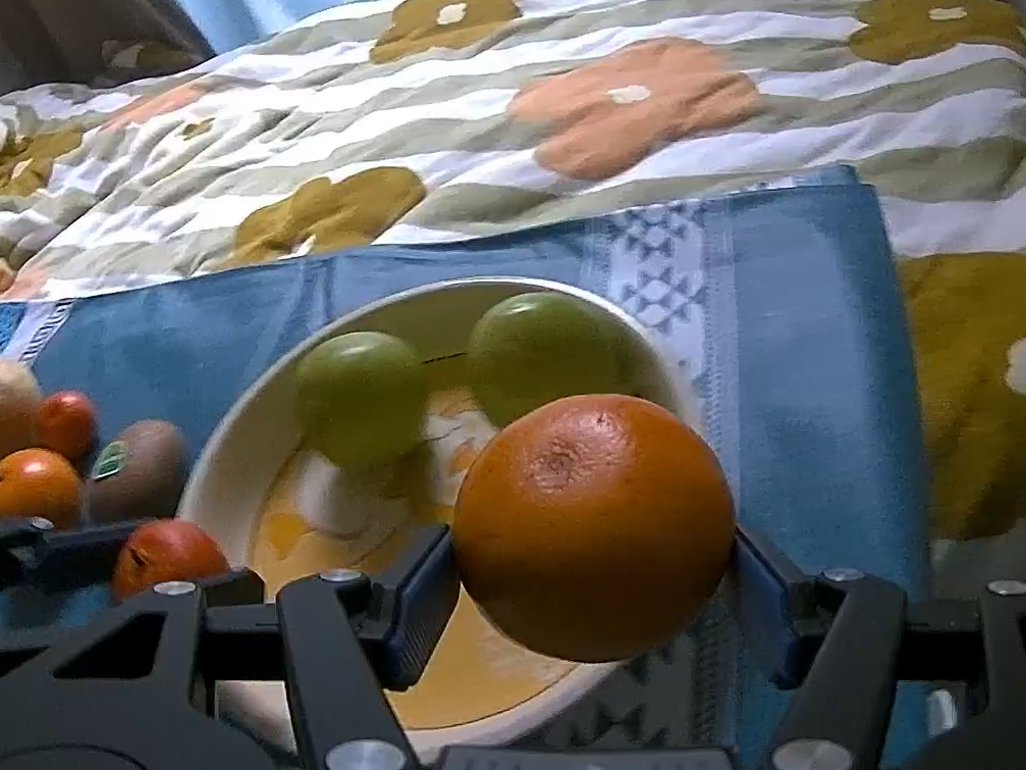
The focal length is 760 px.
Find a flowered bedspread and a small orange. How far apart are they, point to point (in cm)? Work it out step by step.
Flowered bedspread: at (493, 103), depth ≈ 88.5 cm
Small orange: at (595, 513), depth ≈ 11.8 cm
Offset in the image plane ≈ 35.2 cm
Depth offset = 88.5 − 11.8 = 76.7 cm
Total distance = √(offset in the image plane² + depth offset²) = √(35.2² + 76.7²) = 84.4 cm
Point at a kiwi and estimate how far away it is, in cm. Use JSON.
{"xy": [137, 475], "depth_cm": 28.7}
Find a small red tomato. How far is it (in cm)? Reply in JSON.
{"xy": [165, 550], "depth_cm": 18.5}
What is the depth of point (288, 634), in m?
0.08
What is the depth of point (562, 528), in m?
0.12
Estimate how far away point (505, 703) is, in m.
0.22
